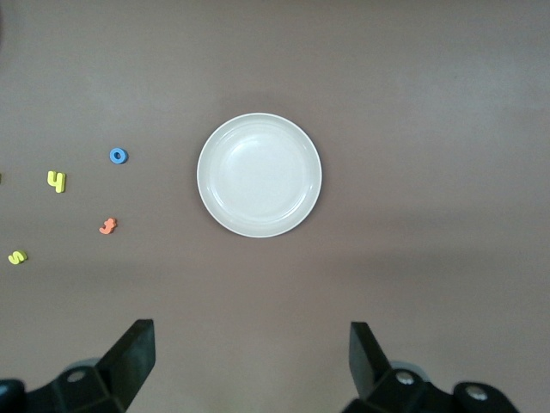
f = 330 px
Prompt: will need to grip the plate at pixel (259, 169), how wide is it
Measure in cm.
Response: 19.7 cm

Prompt: How far from the camera would you say the plate at pixel (259, 169) is (cm)?
Response: 54.7 cm

